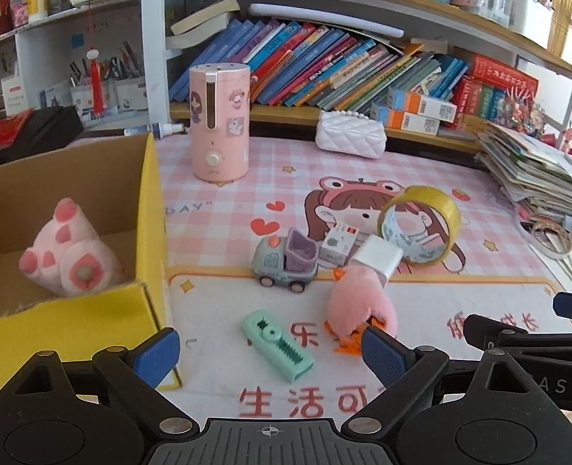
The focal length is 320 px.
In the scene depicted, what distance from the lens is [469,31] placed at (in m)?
0.556

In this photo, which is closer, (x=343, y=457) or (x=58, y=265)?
(x=343, y=457)

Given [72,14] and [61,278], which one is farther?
[72,14]

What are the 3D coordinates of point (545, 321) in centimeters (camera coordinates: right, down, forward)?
(32.3, 10.2, 29.1)

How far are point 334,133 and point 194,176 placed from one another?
248mm

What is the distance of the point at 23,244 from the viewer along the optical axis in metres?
0.301

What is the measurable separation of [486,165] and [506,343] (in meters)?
0.584

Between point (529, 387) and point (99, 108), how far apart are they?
2.431 ft

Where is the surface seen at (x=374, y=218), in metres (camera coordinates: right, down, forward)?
(0.118, -0.020, 0.421)

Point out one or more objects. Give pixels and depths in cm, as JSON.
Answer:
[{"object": "bench", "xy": [464, 301], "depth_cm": 31.2}]

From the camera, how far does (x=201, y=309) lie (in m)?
0.279

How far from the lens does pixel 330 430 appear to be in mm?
56

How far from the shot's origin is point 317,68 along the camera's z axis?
24.09 inches

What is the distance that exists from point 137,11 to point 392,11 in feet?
2.186

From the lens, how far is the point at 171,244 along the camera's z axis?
0.344 m

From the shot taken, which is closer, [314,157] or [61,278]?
[61,278]

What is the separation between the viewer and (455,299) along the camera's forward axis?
1.031 feet

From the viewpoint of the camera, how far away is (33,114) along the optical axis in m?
0.556
